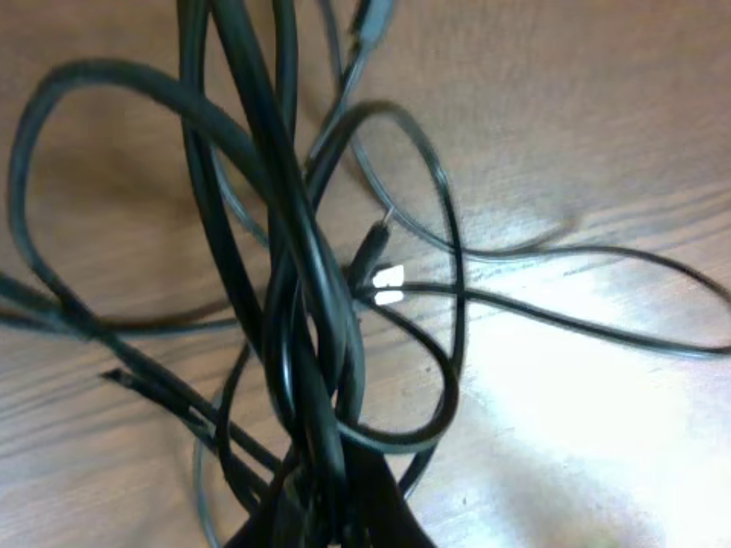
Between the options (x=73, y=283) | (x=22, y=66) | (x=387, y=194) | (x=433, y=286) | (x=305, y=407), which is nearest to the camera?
(x=305, y=407)

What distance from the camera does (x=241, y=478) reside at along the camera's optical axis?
0.204 metres

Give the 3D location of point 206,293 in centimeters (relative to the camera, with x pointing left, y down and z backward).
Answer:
(5.9, 0.7, -18.0)

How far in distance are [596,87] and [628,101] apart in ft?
0.062

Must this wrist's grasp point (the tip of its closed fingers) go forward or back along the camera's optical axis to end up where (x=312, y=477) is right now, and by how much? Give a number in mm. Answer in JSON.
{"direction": "back", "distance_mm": 24}

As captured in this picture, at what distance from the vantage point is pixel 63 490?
18.4cm

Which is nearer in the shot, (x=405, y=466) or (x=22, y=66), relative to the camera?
(x=22, y=66)

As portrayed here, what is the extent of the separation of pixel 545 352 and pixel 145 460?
188mm

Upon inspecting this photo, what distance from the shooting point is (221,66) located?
0.523 ft

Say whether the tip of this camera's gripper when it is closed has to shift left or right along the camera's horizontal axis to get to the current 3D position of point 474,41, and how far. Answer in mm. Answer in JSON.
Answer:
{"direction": "right", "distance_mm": 45}

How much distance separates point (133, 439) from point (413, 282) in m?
0.128

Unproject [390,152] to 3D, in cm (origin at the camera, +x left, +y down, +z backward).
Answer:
(-0.9, -4.6, -18.8)

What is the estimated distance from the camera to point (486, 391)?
0.793 feet

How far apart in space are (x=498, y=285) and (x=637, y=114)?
3.79 inches

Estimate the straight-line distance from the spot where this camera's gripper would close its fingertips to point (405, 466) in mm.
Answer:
158

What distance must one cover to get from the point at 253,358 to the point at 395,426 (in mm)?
78

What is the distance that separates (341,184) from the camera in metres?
0.185

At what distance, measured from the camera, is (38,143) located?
0.485ft

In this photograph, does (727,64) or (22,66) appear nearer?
(22,66)

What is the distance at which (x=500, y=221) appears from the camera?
214mm

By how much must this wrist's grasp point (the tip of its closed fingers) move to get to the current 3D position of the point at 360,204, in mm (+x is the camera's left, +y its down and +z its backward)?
(-3, -60, -95)

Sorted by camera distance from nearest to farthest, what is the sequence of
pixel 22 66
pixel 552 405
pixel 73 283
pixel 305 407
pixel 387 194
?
pixel 305 407 → pixel 22 66 → pixel 73 283 → pixel 387 194 → pixel 552 405

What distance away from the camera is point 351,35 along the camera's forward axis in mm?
170

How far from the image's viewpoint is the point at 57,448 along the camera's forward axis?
0.179 meters

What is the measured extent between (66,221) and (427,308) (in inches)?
5.54

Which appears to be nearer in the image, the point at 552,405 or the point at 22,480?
the point at 22,480

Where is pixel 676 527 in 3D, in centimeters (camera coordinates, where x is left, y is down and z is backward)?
(-21.0, 17.1, -33.9)
